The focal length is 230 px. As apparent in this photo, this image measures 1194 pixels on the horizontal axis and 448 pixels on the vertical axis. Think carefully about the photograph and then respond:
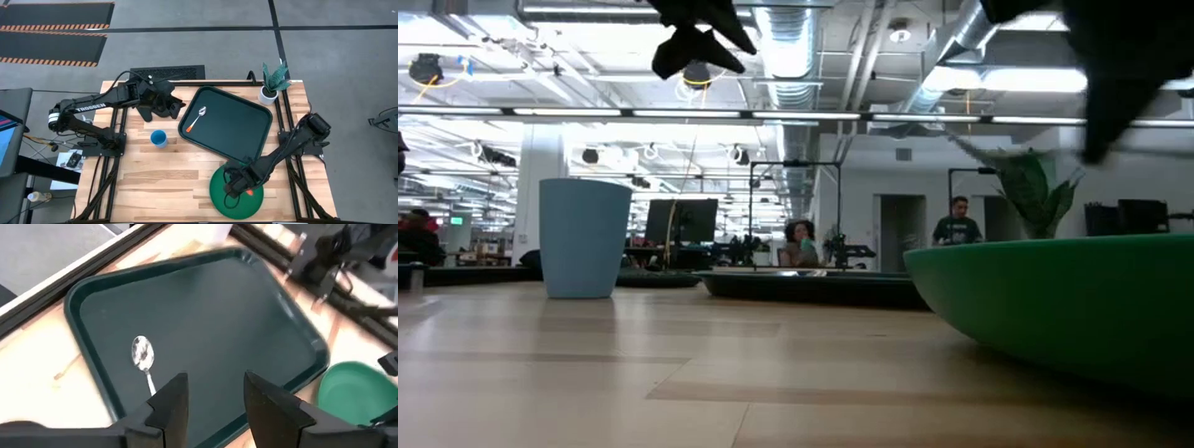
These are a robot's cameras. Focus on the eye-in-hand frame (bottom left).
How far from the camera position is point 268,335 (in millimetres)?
487

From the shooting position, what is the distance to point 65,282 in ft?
1.273

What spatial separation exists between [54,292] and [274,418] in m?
0.411

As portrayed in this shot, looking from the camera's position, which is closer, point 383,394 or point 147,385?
point 147,385

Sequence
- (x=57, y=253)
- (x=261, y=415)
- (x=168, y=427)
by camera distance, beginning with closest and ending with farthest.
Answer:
1. (x=168, y=427)
2. (x=261, y=415)
3. (x=57, y=253)

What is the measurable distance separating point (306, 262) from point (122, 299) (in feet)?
1.578

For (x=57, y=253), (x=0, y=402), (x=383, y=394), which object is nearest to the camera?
(x=0, y=402)

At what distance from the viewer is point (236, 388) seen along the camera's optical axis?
0.408 m

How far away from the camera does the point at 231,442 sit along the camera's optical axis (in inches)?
14.20

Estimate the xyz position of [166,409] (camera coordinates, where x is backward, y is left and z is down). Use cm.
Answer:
(-6.8, 0.9, 2.2)

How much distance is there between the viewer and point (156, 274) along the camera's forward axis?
46.8 cm

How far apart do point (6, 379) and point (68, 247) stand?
145.3 cm

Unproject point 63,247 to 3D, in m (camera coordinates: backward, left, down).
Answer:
(-1.472, 0.871, -0.569)

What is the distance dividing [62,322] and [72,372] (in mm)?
89

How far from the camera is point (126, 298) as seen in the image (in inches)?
16.74

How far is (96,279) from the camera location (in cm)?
40.1

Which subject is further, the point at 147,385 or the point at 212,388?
the point at 212,388

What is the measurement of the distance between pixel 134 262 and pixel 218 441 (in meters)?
0.370

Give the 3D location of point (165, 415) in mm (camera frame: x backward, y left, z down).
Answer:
(-64, 10, 22)

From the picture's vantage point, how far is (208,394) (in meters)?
0.387

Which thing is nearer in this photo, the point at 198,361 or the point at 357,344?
the point at 198,361

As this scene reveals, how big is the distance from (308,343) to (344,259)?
204 millimetres

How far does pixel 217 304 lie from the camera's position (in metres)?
0.487
